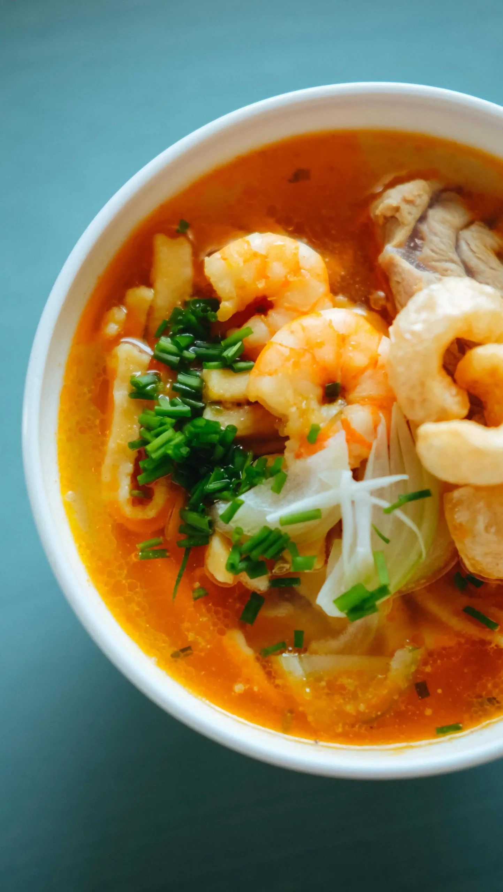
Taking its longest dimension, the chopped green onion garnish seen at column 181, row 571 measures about 1.4 cm.
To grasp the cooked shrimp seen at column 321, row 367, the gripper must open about 3.4 cm.
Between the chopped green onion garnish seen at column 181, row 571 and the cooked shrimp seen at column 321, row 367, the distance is 6.5 cm.
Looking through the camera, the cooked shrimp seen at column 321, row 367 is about 22.4 cm away.
